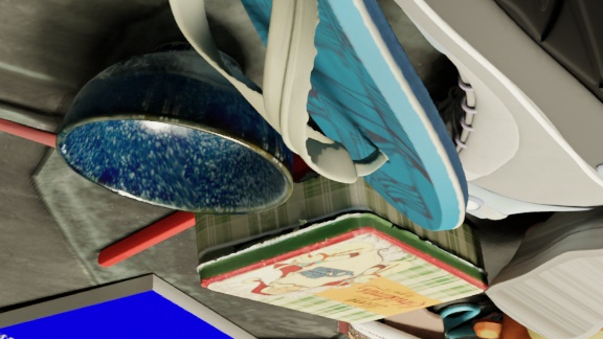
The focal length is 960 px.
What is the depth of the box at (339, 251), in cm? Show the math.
Edges: (195, 238), (481, 262)
Actual size across the view ≈ 18.2 cm
Apparent size = √((481 − 195)² + (262 − 238)²) = 287 px
Depth = focal length × actual size / apparent size = 960 × 18.2 / 287 = 60.9 cm
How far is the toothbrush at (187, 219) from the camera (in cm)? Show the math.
Edges: (97, 261), (306, 164)
Actual size across the view ≈ 14.9 cm
Apparent size = √((306 − 97)² + (261 − 164)²) = 230 px
Depth = focal length × actual size / apparent size = 960 × 14.9 / 230 = 62.2 cm
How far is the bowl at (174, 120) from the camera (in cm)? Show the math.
Edges: (58, 153), (291, 153)
Actual size across the view ≈ 11.4 cm
Apparent size = 291 − 58 = 233 px
Depth = focal length × actual size / apparent size = 960 × 11.4 / 233 = 47.0 cm
